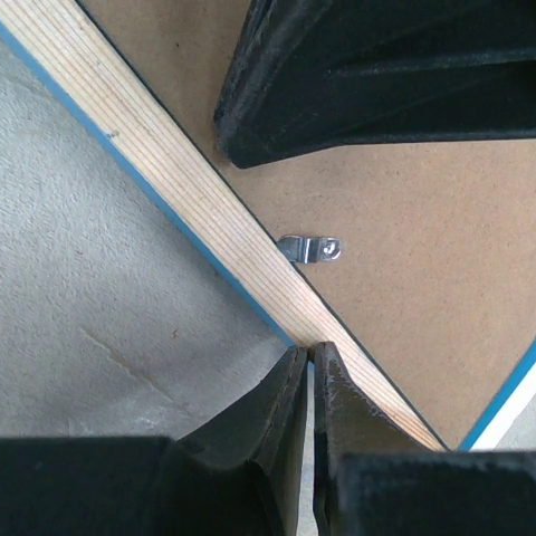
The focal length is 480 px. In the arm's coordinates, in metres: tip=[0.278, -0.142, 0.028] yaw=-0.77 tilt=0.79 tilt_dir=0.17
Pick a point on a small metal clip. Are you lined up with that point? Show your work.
Small metal clip: pixel (309, 249)
Spot straight below the gripper: (287, 336)
Gap right in the picture ≈ 0.001 m
Gap up in the picture ≈ 0.032 m
Picture right, in the arm's axes = (cos(yaw), sin(yaw)) = (cos(-0.77), sin(-0.77)) = (0.718, -0.696)
Picture up, in the arm's axes = (-sin(yaw), cos(yaw)) = (0.696, 0.718)
Move = gap right · picture right + gap up · picture up = 0.001 · (0.718, -0.696) + 0.032 · (0.696, 0.718) = (0.023, 0.022) m
New position = tip + move = (0.278, -0.142) + (0.023, 0.022) = (0.301, -0.120) m
Distance to move = √(0.023² + 0.022²) = 0.032 m
Lined up (within 0.02 m)? 0.032 ≥ 0.02, so no
